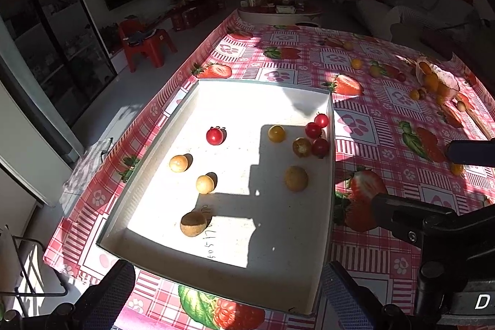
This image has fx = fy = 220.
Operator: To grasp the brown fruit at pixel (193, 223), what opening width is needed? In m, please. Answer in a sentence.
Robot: From the image, the width of the brown fruit at pixel (193, 223) is estimated at 0.026 meters.
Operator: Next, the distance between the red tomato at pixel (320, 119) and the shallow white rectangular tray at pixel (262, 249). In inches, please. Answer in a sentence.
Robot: Measured in 3D, the distance from the red tomato at pixel (320, 119) to the shallow white rectangular tray at pixel (262, 249) is 7.4 inches.
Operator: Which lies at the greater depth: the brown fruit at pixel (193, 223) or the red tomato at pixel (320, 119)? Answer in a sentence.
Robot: Checking the brown fruit at pixel (193, 223) against the red tomato at pixel (320, 119), the farther from the camera turns out to be the red tomato.
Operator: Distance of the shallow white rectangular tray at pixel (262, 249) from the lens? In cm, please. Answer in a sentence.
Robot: The distance between the lens and the shallow white rectangular tray at pixel (262, 249) is 20.2 centimeters.
